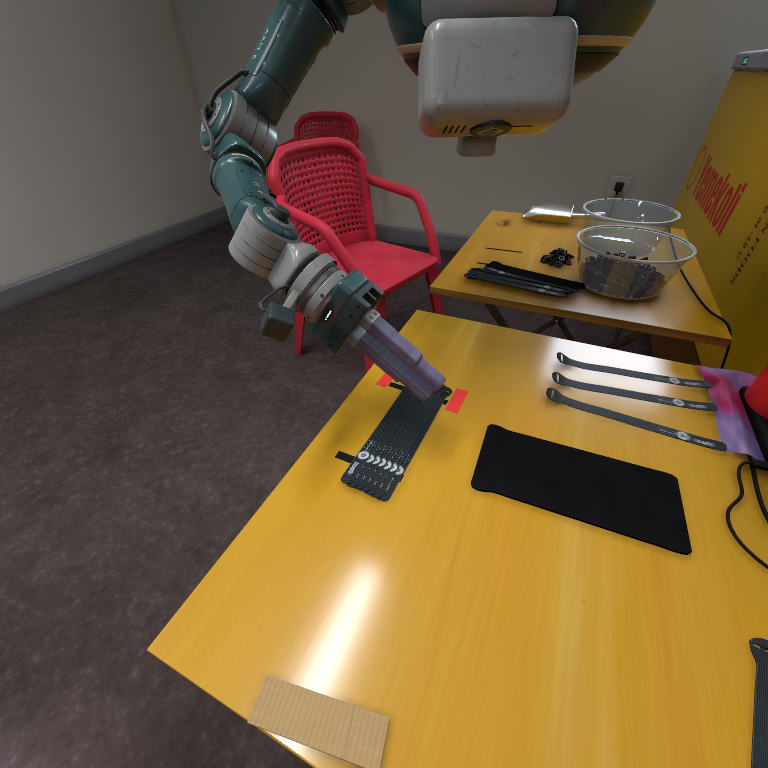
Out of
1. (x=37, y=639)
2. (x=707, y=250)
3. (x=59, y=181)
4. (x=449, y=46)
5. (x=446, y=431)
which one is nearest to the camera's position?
(x=449, y=46)

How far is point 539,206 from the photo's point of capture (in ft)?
3.71

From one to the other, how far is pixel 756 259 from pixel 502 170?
148.5 centimetres

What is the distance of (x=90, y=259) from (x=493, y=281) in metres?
2.38

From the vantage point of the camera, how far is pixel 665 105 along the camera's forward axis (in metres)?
1.60

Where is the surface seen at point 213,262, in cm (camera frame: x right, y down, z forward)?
(-103.2, -73.5, 227.5)

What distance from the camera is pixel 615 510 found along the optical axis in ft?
1.25

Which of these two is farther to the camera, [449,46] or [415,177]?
[415,177]

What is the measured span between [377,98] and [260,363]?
1.63 meters

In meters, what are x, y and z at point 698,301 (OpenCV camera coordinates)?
(0.599, -0.157, 0.716)

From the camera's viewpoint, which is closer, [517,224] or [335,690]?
[335,690]

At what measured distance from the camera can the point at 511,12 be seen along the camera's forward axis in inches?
12.97

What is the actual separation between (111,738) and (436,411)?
796 mm

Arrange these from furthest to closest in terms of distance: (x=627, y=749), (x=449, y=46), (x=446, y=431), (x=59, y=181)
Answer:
1. (x=59, y=181)
2. (x=446, y=431)
3. (x=449, y=46)
4. (x=627, y=749)

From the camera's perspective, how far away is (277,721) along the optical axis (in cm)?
26.1

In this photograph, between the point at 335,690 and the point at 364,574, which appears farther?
the point at 364,574

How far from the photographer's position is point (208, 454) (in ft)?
3.68

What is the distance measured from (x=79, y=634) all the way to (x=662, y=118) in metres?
2.61

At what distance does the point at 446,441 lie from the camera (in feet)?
1.50

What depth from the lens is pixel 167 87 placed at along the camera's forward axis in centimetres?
228.9

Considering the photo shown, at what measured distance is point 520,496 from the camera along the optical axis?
1.293 ft

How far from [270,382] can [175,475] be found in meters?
0.45

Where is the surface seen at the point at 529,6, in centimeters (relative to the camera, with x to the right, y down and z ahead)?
(12.5, -32.5, 32.4)
